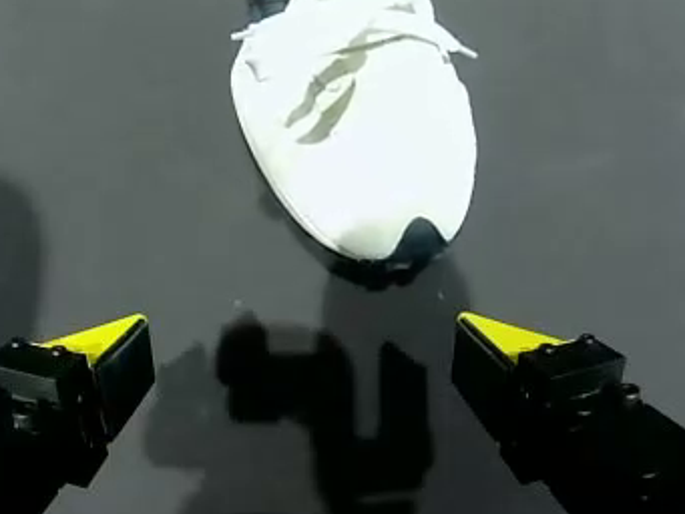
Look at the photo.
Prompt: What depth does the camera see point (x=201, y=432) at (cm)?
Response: 19.1 centimetres.

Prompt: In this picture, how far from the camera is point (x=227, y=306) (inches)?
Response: 8.0 inches.

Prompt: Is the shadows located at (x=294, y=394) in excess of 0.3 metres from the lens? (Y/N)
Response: N.

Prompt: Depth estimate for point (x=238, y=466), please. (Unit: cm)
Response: 18.9 centimetres.

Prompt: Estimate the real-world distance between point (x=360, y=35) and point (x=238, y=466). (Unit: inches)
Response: 8.0 inches.

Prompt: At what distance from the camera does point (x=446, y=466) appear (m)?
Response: 0.192 metres.

